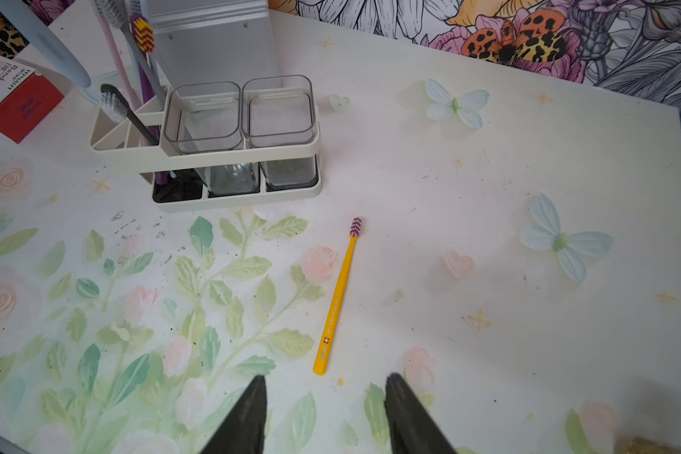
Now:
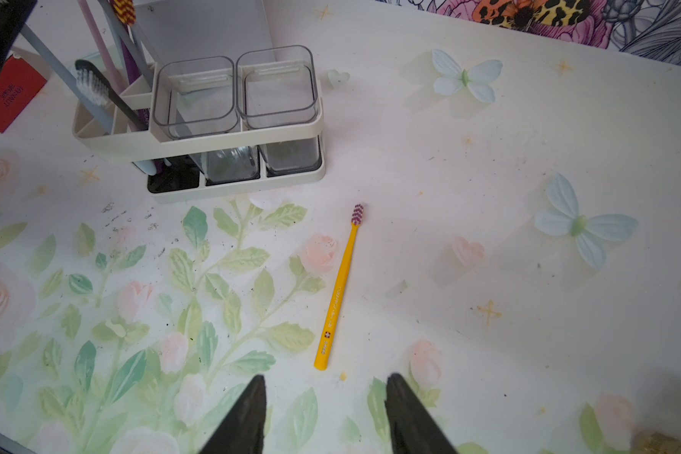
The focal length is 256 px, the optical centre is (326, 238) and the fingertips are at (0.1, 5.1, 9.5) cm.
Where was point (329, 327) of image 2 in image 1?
[328, 333]
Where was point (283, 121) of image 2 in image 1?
[283, 142]
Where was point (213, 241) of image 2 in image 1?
[218, 249]
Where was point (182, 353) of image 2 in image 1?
[185, 357]
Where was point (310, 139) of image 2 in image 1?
[307, 158]
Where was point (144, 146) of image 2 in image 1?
[154, 160]
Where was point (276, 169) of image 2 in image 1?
[275, 184]
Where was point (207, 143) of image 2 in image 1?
[213, 158]
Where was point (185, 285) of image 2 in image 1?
[189, 291]
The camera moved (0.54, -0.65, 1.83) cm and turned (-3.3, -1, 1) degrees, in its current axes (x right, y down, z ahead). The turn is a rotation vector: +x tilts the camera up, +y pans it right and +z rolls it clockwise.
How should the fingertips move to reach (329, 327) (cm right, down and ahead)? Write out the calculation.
In image 1: (328, 333)
Lens distortion: small, but non-square pixels can throw off triangulation
Estimated depth ≈ 27.8 cm
Right of the camera ≈ 0.3 cm
Down from the camera ≈ 8.9 cm
Offset = (right, down, depth) - fingertips = (0.3, 8.9, 27.8) - (0.1, 5.1, 9.5) = (0.2, 3.8, 18.3) cm
Between the fingers? no
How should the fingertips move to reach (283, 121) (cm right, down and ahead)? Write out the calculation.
In image 1: (283, 142)
Lens distortion: small
Without the rotation = (283, 142) rotated by (3.3, 1, -1) degrees = (285, 126)
Disparity in y = 126 - 121 = 5 px, too small to triangulate
Estimated depth ≈ 24.6 cm
Right of the camera ≈ -4.1 cm
Down from the camera ≈ -10.5 cm
Offset = (right, down, depth) - fingertips = (-4.1, -10.5, 24.6) - (0.1, 5.1, 9.5) = (-4.2, -15.6, 15.1) cm
Between the fingers? no
